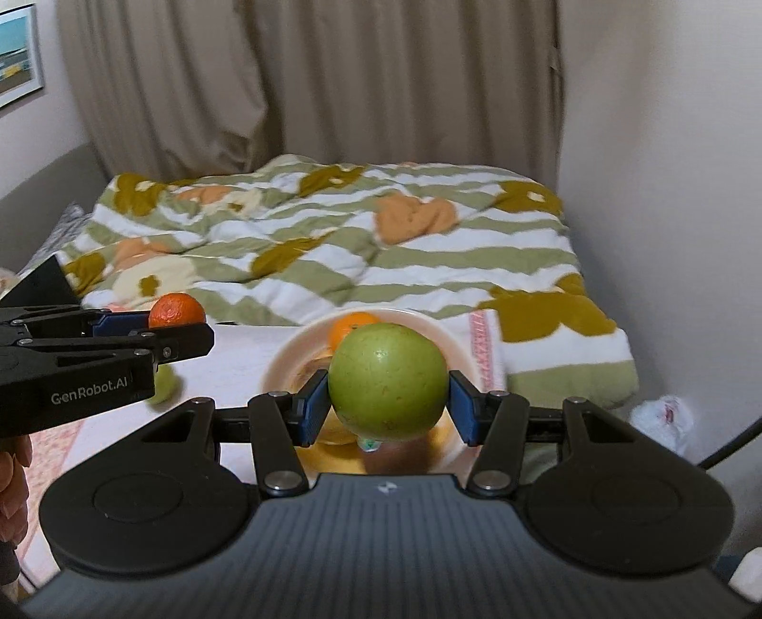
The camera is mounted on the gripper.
Is the green-striped quilt nearer to the camera than the white plastic bag @ (665,420), or the other way round?
[A] the green-striped quilt
[B] the white plastic bag
Answer:
B
Measure the width of the large green apple @ (387,374) from the image.
[A] 42 millimeters
[B] 68 millimeters
Answer:
A
Give me the range from the camera to the large green apple @ (387,374).
[A] 175 millimeters
[B] 115 millimeters
[C] 49 millimeters
[D] 75 millimeters
Answer:
B
Estimate, in the real 3D scene, the distance from the large green apple @ (387,374) to the green-striped quilt @ (281,244).
[A] 470 millimeters
[B] 815 millimeters
Answer:
B
